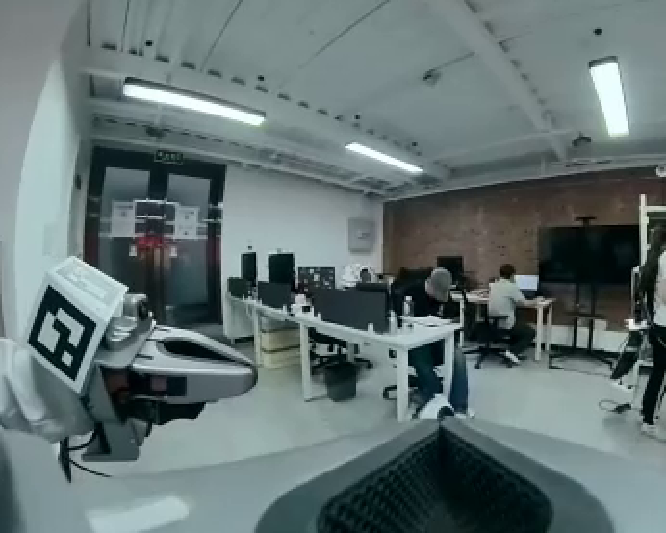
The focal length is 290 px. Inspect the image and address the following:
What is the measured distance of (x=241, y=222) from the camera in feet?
14.86

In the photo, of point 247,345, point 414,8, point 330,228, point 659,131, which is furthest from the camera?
point 330,228

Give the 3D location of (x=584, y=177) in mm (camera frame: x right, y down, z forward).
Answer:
(3151, -1250, 2722)

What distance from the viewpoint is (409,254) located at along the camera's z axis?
5268 mm

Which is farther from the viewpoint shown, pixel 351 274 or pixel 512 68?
pixel 351 274

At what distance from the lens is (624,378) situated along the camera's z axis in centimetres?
175.3

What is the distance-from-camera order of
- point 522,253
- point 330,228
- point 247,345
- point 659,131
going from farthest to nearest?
1. point 330,228
2. point 247,345
3. point 522,253
4. point 659,131

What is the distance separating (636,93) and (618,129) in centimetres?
46.0

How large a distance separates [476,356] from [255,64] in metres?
3.87

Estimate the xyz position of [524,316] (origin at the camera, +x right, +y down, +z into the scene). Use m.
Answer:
(2.590, 0.710, 3.344)

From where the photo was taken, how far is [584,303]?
2640 millimetres

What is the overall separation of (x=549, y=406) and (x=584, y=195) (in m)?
2.82

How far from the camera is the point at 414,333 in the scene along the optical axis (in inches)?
68.54

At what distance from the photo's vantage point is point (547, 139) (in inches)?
99.44

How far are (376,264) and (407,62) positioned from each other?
13.416 ft

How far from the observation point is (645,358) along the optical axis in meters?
1.70

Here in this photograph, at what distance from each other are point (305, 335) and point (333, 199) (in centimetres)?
336.4

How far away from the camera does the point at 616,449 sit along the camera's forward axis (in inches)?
40.08

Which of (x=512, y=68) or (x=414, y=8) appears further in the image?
(x=512, y=68)

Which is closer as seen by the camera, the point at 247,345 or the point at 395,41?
the point at 395,41

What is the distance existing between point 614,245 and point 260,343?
4255 millimetres

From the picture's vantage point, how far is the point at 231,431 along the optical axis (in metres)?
2.07

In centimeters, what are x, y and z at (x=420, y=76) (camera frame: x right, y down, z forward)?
(64.6, -167.9, 220.7)
